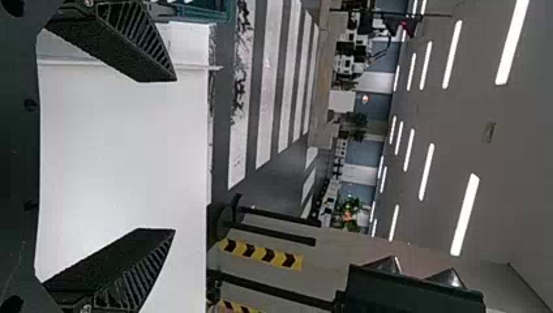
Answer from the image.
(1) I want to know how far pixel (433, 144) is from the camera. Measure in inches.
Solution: ~231.6 in
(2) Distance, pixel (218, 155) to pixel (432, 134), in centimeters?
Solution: ~533.5 cm
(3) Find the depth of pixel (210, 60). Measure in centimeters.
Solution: ~205.1 cm
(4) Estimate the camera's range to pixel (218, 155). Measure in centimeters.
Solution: ~240.6 cm
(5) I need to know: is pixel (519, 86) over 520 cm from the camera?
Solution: No
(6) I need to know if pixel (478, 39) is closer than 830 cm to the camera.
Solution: Yes
